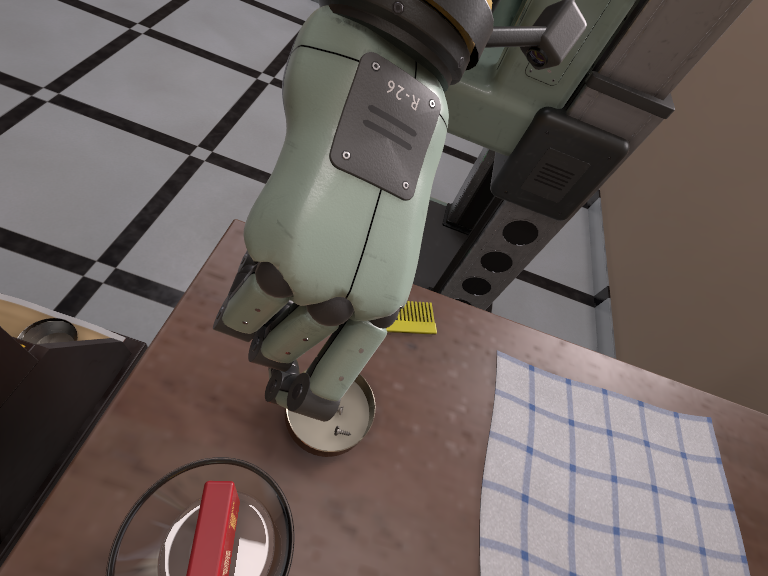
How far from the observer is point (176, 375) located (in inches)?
12.35

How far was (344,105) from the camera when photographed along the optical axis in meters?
0.133

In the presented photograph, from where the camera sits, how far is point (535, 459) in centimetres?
35.0

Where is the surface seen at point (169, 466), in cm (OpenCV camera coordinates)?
(-14.7, 12.2, 28.1)

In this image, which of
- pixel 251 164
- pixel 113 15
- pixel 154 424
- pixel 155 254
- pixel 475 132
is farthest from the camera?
pixel 113 15

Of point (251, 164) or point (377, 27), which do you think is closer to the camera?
point (377, 27)

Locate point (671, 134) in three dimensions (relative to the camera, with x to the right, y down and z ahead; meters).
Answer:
(1.088, -0.581, 1.554)

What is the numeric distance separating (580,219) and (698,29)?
1522 millimetres

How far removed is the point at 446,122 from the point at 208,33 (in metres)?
2.284

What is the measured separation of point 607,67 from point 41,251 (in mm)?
1441

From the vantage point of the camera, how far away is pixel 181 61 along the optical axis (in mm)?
1785

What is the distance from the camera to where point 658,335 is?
49.65 inches

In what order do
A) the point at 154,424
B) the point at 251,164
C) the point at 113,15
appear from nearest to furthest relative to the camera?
the point at 154,424 < the point at 251,164 < the point at 113,15

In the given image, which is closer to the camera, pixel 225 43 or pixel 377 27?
pixel 377 27

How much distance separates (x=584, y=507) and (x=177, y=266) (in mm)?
1248

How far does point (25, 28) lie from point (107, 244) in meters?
1.165

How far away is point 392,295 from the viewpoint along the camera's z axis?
148mm

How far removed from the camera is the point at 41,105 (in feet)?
4.796

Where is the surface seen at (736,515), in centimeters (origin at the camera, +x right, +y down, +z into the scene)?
(31.9, 20.6, 37.1)

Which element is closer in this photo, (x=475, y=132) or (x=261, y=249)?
(x=261, y=249)

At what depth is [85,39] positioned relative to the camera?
170.4 cm

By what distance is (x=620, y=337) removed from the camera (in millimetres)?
1427

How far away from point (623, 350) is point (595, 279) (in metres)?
0.393
